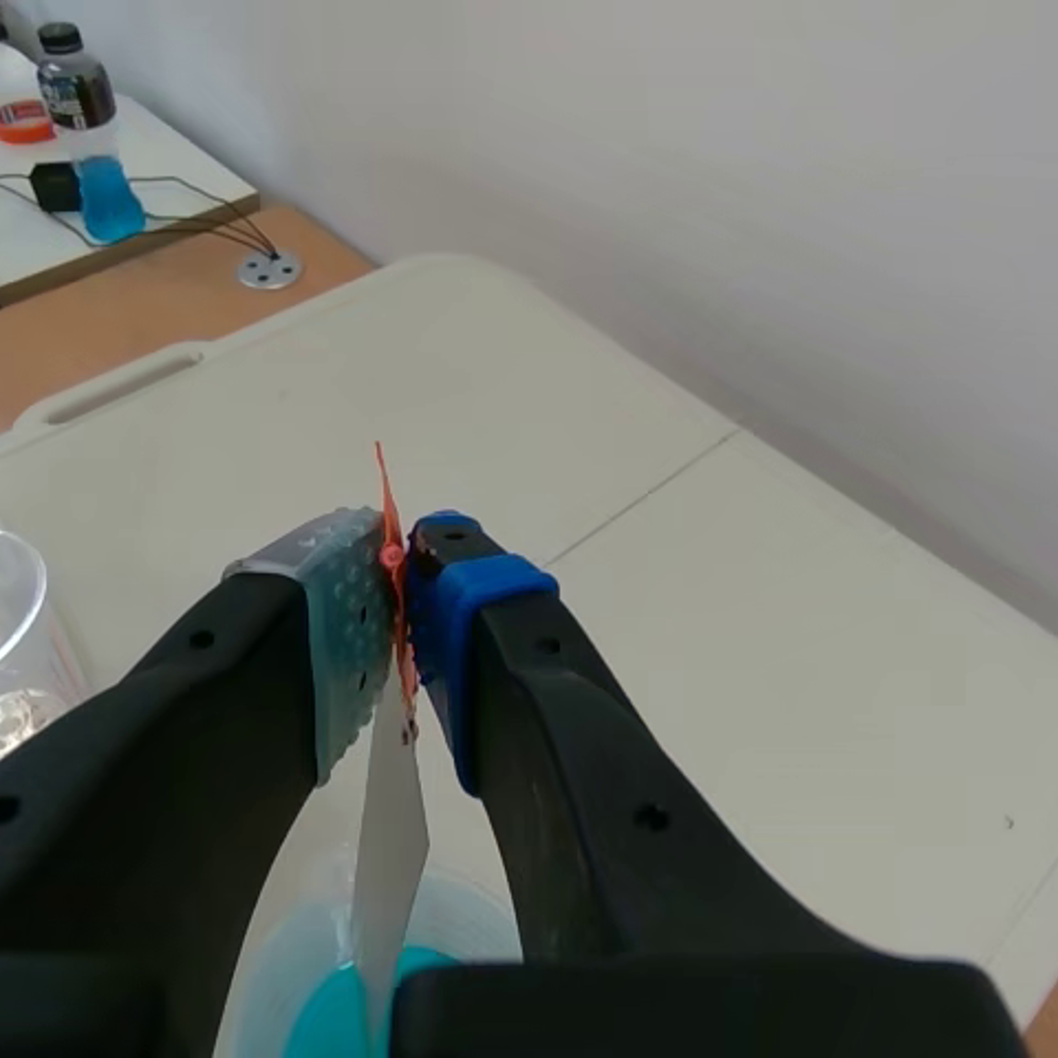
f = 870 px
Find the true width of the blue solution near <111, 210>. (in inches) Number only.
2.3
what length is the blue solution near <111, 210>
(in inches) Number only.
3.6
